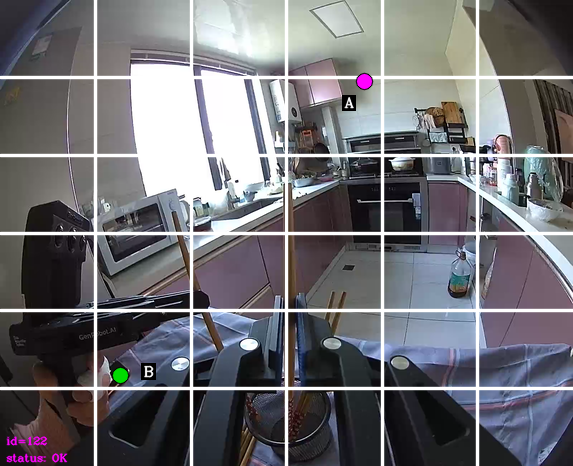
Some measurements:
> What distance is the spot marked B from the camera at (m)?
0.32 meters.
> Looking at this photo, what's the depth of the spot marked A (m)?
1.96 meters.
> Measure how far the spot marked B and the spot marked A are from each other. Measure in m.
3.10 meters.
